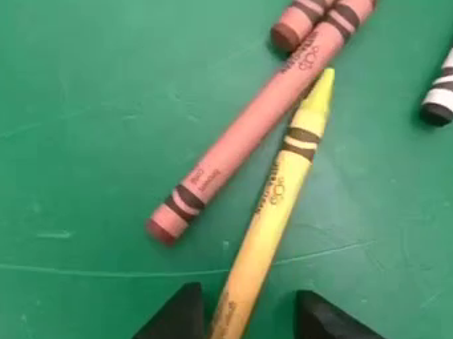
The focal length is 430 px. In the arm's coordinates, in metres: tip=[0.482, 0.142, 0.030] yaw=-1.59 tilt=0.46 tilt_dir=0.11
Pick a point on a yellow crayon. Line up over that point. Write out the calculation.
Yellow crayon: at (263, 234)
Spot straight below the gripper: (249, 309)
Error right in the picture ≈ 0.003 m
Error up in the picture ≈ 0.018 m
Picture right, in the arm's axes = (cos(yaw), sin(yaw)) = (cos(-1.59), sin(-1.59)) = (-0.019, -1.000)
Picture up, in the arm's axes = (-sin(yaw), cos(yaw)) = (1.000, -0.019)
Move = error right × picture right + error up × picture up = 0.003 × (-0.019, -1.000) + 0.018 × (1.000, -0.019) = (0.018, -0.003) m
New position = tip + move = (0.482, 0.142) + (0.018, -0.003) = (0.500, 0.139) m
Distance to move = √(0.018² + (-0.003)²) = 0.018 m
Lined up already (within 0.02 m)? 0.018 < 0.02, so yes
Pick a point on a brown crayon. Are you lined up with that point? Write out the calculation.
Brown crayon: at (255, 121)
Spot straight below the gripper: (249, 309)
Error right in the picture ≈ 0.001 m
Error up in the picture ≈ 0.045 m
Picture right, in the arm's axes = (cos(yaw), sin(yaw)) = (cos(-1.59), sin(-1.59)) = (-0.019, -1.000)
Picture up, in the arm's axes = (-sin(yaw), cos(yaw)) = (1.000, -0.019)
Move = error right × picture right + error up × picture up = 0.001 × (-0.019, -1.000) + 0.045 × (1.000, -0.019) = (0.045, -0.002) m
New position = tip + move = (0.482, 0.142) + (0.045, -0.002) = (0.527, 0.140) m
Distance to move = √(0.045² + (-0.002)²) = 0.045 m
Lined up (within 0.02 m)? 0.045 ≥ 0.02, so no
